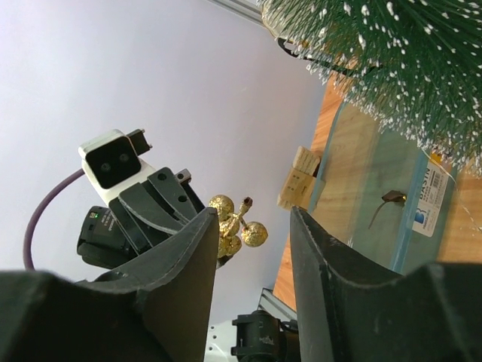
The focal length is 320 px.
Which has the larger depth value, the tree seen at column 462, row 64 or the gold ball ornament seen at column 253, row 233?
Checking the tree seen at column 462, row 64 against the gold ball ornament seen at column 253, row 233, the farther from the camera turns out to be the gold ball ornament.
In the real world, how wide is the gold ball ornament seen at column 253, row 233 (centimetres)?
The width of the gold ball ornament seen at column 253, row 233 is 1.3 centimetres.
